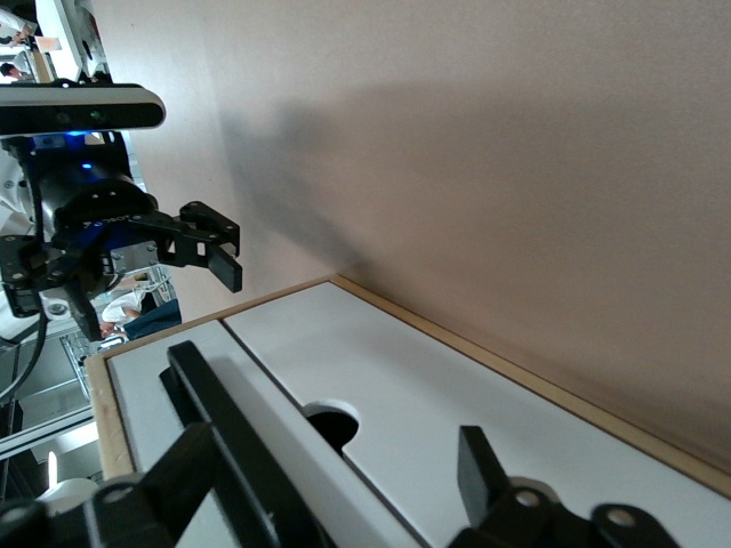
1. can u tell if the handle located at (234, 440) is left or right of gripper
Left
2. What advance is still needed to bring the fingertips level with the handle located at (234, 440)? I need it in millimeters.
Approximately 6 mm
